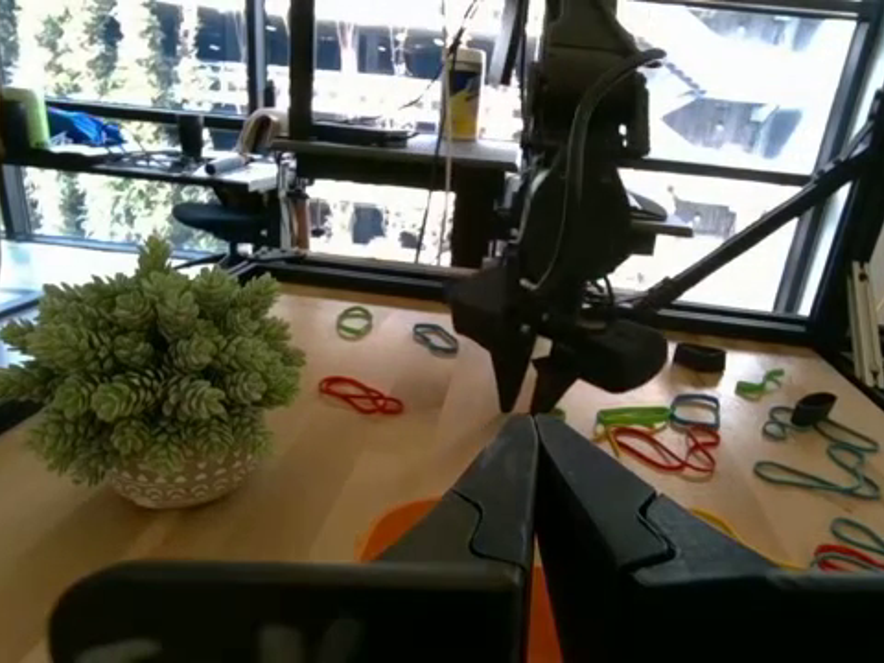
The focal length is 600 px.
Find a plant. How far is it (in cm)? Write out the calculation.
Location: (159, 369)
Edge pixels: (101, 279), (185, 456)
Span in pixels = sqrt((185 - 101)^2 + (456 - 279)^2) = 196 px
Physical span ≈ 10.3 cm
Depth = focal length * physical span / span in pixels = 600 * 10.3 / 196 = 31.5 cm
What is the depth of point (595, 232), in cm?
34.5
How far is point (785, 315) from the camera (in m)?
0.77
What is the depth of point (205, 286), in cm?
32.3
